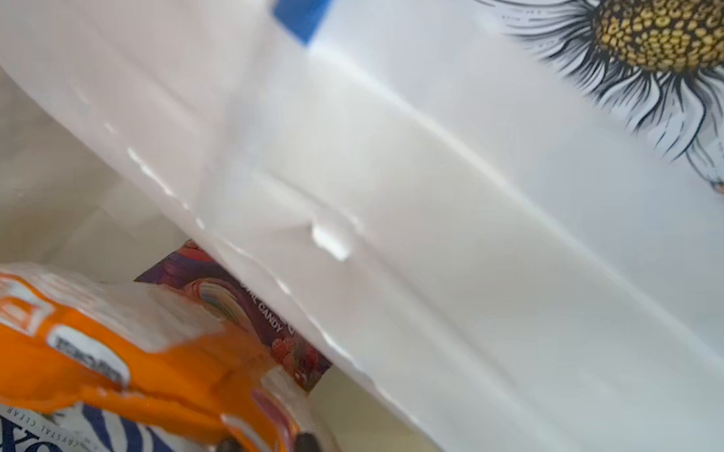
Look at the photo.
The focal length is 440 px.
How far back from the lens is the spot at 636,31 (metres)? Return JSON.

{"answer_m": 0.419}

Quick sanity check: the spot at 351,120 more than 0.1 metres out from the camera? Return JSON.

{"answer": false}

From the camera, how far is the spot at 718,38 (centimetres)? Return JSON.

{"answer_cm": 40.5}

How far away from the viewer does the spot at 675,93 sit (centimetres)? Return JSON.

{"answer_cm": 44.8}

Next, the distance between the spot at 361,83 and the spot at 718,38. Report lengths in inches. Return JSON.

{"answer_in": 17.9}

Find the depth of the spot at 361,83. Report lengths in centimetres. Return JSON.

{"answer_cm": 5.4}

